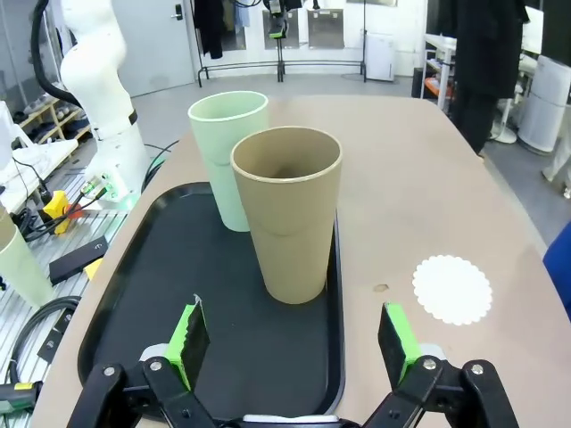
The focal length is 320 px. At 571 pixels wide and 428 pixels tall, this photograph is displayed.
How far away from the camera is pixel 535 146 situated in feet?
7.273

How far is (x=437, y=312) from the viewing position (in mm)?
302

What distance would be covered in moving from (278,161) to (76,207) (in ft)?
2.009

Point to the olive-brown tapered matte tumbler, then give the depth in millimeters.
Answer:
(290, 214), 227 millimeters

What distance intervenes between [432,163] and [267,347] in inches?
16.14

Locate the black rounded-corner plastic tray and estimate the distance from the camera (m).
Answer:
[134,294], 0.333 m

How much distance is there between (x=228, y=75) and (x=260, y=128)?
3.826m

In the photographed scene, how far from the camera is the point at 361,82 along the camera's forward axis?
3.474 m

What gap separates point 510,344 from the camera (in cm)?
26.0

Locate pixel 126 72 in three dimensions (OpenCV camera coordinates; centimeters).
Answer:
(-214.1, -196.3, 354.1)

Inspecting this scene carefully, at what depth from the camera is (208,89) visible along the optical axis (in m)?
3.526

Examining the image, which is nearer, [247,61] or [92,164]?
[92,164]

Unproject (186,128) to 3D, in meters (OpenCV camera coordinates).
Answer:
(-0.920, -0.838, 2.707)

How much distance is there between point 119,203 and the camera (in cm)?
69.3

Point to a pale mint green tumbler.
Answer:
(227, 156)

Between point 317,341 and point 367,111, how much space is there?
1.817 ft

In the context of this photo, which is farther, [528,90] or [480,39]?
[528,90]

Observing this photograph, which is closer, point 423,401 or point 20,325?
point 423,401

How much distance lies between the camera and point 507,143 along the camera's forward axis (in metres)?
2.322

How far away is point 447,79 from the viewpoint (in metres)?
2.387
